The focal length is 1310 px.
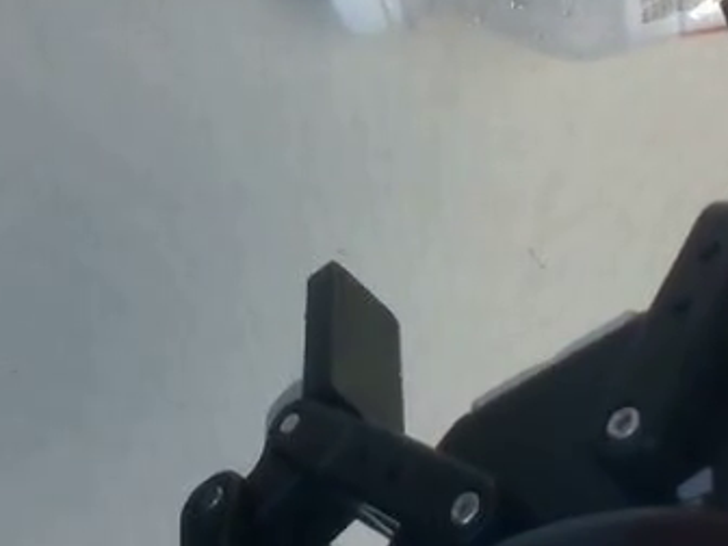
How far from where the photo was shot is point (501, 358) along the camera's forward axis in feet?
1.581

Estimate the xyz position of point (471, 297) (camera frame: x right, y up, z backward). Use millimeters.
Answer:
(38, -9, -465)

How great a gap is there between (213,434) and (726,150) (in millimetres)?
218

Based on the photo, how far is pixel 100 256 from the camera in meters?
0.455

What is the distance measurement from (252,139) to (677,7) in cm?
14.8

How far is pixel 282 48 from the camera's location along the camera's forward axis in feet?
1.329

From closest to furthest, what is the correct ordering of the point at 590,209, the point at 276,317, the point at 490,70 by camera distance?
the point at 490,70 < the point at 590,209 < the point at 276,317

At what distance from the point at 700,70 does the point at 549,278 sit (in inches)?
3.56

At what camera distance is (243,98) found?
0.416 metres

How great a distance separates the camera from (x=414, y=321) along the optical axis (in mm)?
471

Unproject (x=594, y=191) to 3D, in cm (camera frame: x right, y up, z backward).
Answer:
(7.6, 2.7, -43.7)

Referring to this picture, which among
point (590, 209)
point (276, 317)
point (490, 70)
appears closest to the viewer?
point (490, 70)

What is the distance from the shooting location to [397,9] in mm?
348

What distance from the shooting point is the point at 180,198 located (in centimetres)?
43.9

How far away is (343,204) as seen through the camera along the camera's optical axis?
0.441 m

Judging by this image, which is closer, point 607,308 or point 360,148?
point 360,148

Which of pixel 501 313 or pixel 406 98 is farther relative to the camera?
pixel 501 313

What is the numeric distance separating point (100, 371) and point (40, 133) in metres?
0.103

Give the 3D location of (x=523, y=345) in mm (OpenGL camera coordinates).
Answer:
(58, -26, -478)

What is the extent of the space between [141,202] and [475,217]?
0.365ft

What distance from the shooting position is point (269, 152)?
428mm
